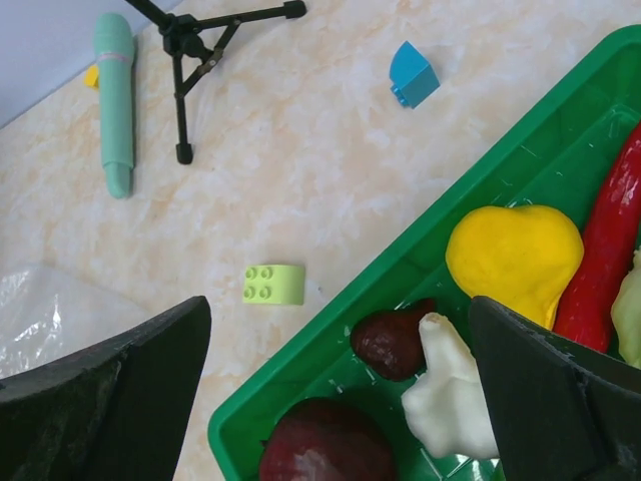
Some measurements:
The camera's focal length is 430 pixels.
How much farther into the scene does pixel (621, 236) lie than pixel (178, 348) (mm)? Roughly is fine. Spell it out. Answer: one hundred sixteen millimetres
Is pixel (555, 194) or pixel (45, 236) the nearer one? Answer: pixel (555, 194)
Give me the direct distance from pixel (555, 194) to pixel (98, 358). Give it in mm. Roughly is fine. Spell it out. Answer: two hundred eighty-five millimetres
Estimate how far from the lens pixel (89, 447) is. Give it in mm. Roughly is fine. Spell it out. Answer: eighty millimetres
